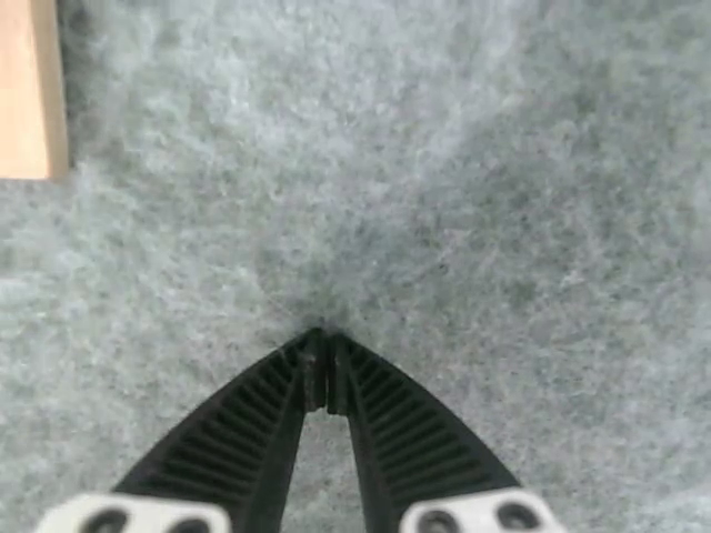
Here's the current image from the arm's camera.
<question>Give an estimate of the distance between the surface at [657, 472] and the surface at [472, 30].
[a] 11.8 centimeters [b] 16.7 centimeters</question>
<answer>[a]</answer>
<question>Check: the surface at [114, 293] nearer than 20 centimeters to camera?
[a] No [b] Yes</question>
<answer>[b]</answer>
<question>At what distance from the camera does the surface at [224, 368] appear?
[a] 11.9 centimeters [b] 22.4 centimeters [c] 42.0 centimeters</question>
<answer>[a]</answer>
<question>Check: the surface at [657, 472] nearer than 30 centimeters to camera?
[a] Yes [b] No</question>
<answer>[a]</answer>
